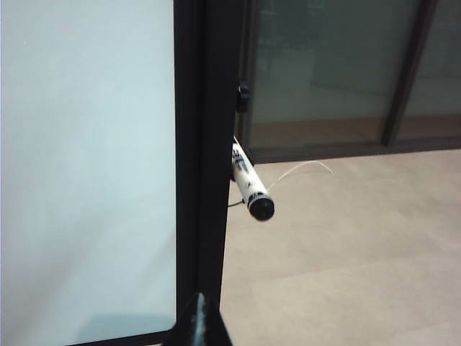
> How much reach is still needed along the approach axis to get level with the big glossy pale grey-white whiteboard located at x=88, y=202, in centimeters?
11.7 cm
> What lateral correction lines the TCP up with the big glossy pale grey-white whiteboard located at x=88, y=202, in centimeters?
9.4 cm to the left
